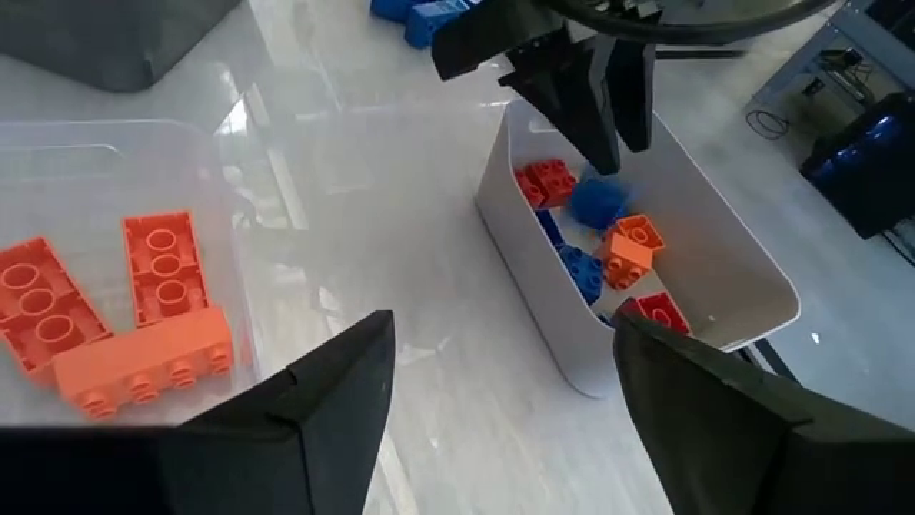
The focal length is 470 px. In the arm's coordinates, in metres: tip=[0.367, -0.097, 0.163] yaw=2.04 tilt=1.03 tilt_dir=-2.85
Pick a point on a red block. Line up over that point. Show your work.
Red block: pixel (548, 173)
Where the gripper would land: (388, 481)
Gap right in the picture: about 0.101 m
Gap up in the picture: about 0.222 m
Picture right, in the arm's axes = (cos(yaw), sin(yaw)) = (cos(2.04), sin(2.04)) = (-0.452, 0.892)
Picture up, in the arm's axes = (-sin(yaw), cos(yaw)) = (-0.892, -0.452)
Move = gap right * picture right + gap up * picture up = 0.101 * (-0.452, 0.892) + 0.222 * (-0.892, -0.452) = (-0.244, -0.010) m
Target = tip + move = (0.367, -0.097) + (-0.244, -0.010) = (0.123, -0.107) m
Distance to move = sqrt((-0.244)^2 + (-0.010)^2) = 0.244 m
Lined up to begin with (within 0.02 m)? 0.244 >= 0.02, so no
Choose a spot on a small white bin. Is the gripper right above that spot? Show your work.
Small white bin: pixel (722, 278)
Where the gripper would land: (388, 481)
Gap right in the picture: about 0.215 m
Gap up in the picture: about 0.133 m
Picture right, in the arm's axes = (cos(yaw), sin(yaw)) = (cos(2.04), sin(2.04)) = (-0.452, 0.892)
Picture up, in the arm's axes = (-sin(yaw), cos(yaw)) = (-0.892, -0.452)
Move = gap right * picture right + gap up * picture up = 0.215 * (-0.452, 0.892) + 0.133 * (-0.892, -0.452) = (-0.216, 0.132) m
Target = tip + move = (0.367, -0.097) + (-0.216, 0.132) = (0.151, 0.035) m
Distance to move = sqrt((-0.216)^2 + 0.132^2) = 0.253 m
Lined up (within 0.02 m)? 0.253 >= 0.02, so no
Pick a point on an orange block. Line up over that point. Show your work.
Orange block: pixel (116, 372)
Where the gripper would land: (388, 481)
Gap right in the picture: about -0.120 m
Gap up in the picture: about 0.024 m
Picture right, in the arm's axes = (cos(yaw), sin(yaw)) = (cos(2.04), sin(2.04)) = (-0.452, 0.892)
Picture up, in the arm's axes = (-sin(yaw), cos(yaw)) = (-0.892, -0.452)
Move = gap right * picture right + gap up * picture up = -0.120 * (-0.452, 0.892) + 0.024 * (-0.892, -0.452) = (0.033, -0.118) m
Target = tip + move = (0.367, -0.097) + (0.033, -0.118) = (0.400, -0.215) m
Distance to move = sqrt(0.033^2 + (-0.118)^2) = 0.123 m
Lined up to begin with (within 0.02 m)? 0.123 >= 0.02, so no
